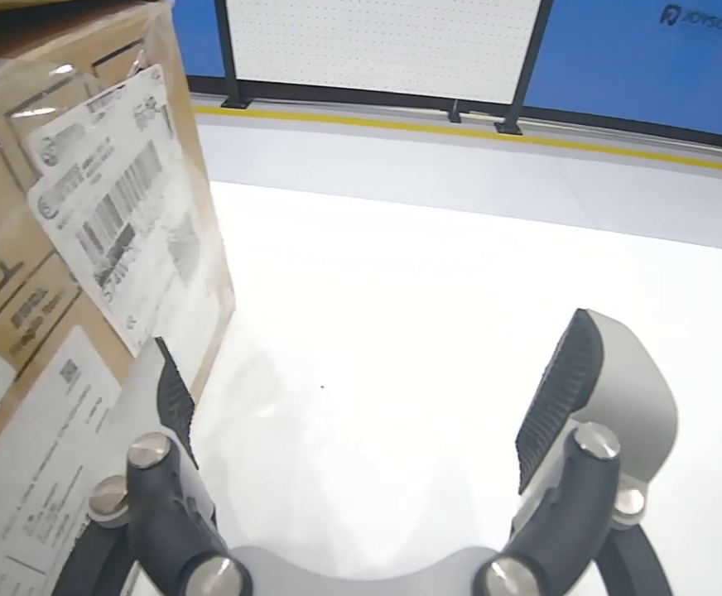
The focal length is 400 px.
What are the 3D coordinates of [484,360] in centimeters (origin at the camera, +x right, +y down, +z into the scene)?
(7.4, 4.0, 24.1)

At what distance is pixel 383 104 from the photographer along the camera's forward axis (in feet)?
6.958

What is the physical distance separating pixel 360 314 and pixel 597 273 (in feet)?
0.622

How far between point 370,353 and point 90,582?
17.9 cm

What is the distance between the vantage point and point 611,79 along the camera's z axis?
1.924 metres

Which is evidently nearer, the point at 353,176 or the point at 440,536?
the point at 440,536

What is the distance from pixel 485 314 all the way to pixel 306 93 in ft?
7.151

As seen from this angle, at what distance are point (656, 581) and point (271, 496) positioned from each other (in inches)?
6.24

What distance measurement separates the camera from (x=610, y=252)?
12.61 inches

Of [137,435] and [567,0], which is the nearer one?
[137,435]

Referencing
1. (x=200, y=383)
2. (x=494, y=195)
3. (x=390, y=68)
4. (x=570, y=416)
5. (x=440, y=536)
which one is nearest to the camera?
(x=570, y=416)

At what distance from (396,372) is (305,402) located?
0.175ft

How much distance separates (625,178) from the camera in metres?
1.702

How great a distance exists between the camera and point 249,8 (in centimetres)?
187.5

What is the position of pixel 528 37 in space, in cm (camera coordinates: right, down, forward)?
(80.5, -125.4, 184.5)

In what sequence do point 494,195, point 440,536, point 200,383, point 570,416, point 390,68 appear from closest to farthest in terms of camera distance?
point 570,416
point 440,536
point 200,383
point 494,195
point 390,68

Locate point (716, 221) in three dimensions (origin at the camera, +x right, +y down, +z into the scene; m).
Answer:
(1.443, -0.304, 1.499)

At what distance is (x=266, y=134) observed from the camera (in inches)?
73.55

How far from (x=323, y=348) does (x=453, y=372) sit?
7.9 centimetres

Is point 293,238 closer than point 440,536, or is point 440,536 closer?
point 440,536

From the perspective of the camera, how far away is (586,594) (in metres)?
0.158

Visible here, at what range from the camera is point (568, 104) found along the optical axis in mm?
2036

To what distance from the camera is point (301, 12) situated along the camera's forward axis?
6.125 ft
